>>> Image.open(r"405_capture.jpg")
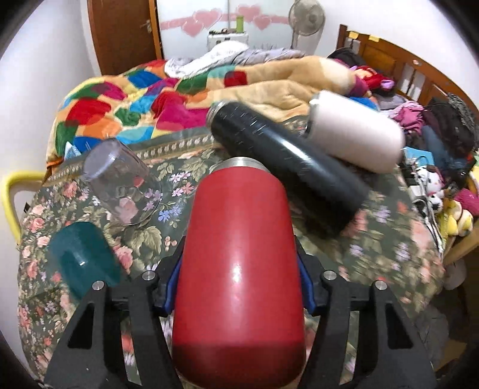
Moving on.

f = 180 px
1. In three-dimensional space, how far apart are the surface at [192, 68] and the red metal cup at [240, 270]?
844 millimetres
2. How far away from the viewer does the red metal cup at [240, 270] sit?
69 millimetres
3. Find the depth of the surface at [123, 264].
159 millimetres
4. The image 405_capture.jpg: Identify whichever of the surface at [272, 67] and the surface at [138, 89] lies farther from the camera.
the surface at [138, 89]
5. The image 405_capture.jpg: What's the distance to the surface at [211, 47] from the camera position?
1237 millimetres
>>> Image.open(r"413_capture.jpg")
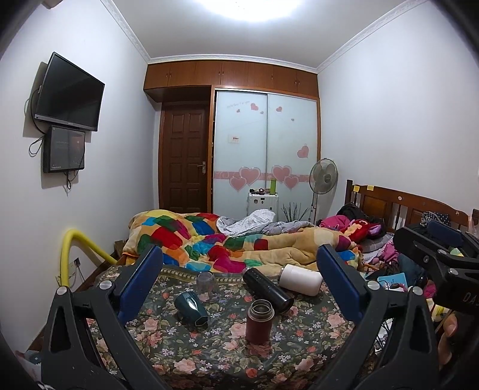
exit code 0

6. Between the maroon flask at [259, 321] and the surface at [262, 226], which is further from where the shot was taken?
the surface at [262, 226]
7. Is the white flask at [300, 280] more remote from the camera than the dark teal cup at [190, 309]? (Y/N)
Y
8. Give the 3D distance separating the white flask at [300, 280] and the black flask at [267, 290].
111 millimetres
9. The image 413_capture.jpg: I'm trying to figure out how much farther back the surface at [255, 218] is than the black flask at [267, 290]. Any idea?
843 millimetres
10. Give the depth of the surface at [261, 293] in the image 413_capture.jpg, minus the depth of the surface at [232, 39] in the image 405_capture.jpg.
-714 millimetres
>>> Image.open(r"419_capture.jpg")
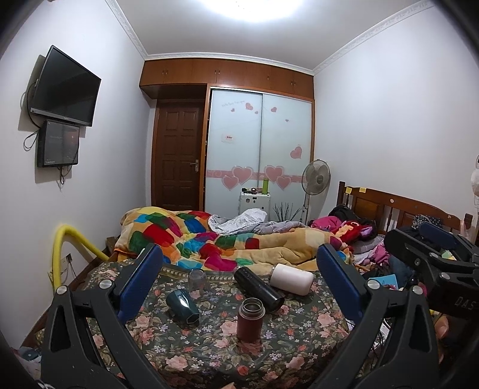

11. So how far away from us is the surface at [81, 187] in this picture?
1126 millimetres
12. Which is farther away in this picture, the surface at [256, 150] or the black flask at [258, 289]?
the surface at [256, 150]
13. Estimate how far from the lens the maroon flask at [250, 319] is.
320 millimetres
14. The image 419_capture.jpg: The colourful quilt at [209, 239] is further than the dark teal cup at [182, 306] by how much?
670 millimetres
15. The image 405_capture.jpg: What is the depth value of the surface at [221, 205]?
92 millimetres
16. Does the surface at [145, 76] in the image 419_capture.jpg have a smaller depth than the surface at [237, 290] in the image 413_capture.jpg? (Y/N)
N
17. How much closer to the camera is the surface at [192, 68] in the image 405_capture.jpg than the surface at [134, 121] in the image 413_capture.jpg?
1339 millimetres
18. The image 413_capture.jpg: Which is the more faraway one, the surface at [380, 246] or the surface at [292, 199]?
the surface at [292, 199]
